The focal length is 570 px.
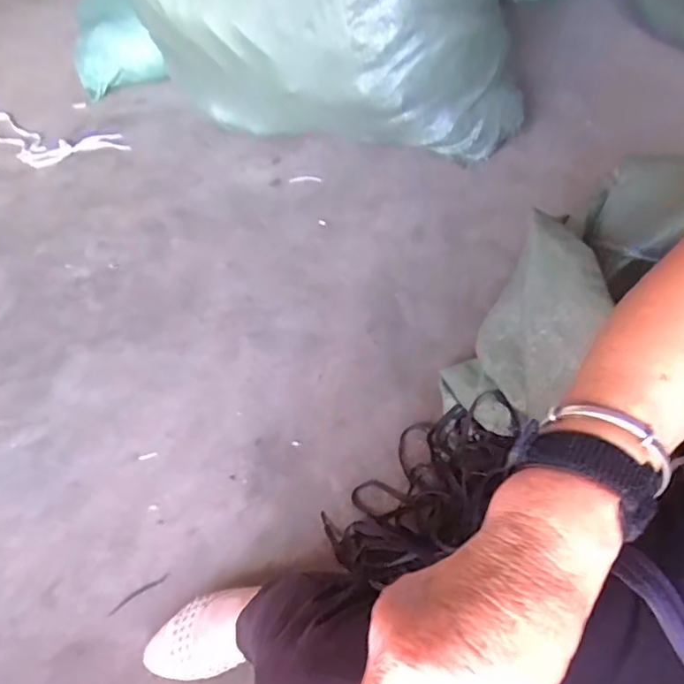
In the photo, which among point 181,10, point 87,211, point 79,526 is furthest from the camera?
point 87,211

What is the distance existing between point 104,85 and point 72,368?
0.90m

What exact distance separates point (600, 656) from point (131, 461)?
29.94 inches

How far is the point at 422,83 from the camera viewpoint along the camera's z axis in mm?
1120

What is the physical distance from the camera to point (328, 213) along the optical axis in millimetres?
1202

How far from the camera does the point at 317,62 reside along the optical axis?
1075 mm

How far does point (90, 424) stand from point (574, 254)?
76.5 centimetres

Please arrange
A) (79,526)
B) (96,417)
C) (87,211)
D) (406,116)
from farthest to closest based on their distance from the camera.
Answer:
(87,211) → (406,116) → (96,417) → (79,526)

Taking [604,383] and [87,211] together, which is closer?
[604,383]

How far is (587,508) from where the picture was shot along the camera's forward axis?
0.717ft

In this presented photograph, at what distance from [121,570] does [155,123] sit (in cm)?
108.9

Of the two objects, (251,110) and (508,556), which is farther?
(251,110)

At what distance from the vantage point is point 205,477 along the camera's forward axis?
84.2 centimetres

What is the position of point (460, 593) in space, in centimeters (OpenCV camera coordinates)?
(4.5, 9.6, 20.6)

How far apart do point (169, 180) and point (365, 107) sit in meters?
0.46

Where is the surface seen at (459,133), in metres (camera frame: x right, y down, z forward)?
(0.251, -0.438, 1.226)

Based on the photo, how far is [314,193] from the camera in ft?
4.10

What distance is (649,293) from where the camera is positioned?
0.901ft

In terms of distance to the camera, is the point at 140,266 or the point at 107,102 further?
the point at 107,102

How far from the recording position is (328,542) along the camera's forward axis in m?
0.76

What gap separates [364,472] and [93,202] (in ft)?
3.00

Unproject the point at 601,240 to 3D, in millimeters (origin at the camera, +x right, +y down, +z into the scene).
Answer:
(361, -140, 773)

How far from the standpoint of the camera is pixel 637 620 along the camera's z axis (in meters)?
0.27
